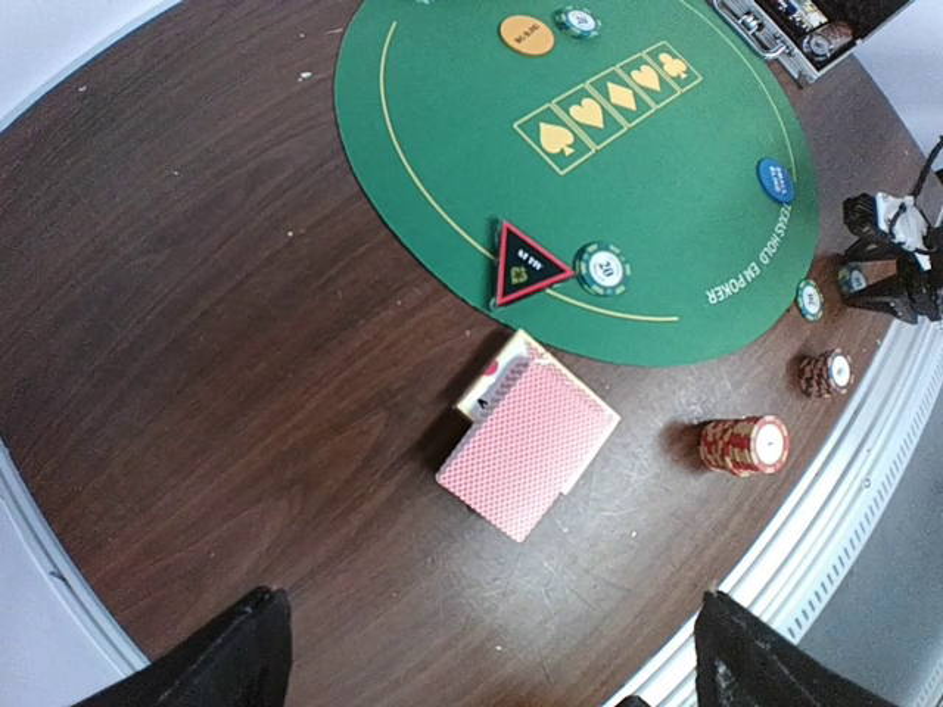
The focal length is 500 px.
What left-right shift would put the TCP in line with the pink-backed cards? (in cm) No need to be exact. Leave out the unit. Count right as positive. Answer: 2
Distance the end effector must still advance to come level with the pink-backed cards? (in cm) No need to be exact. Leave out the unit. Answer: 18
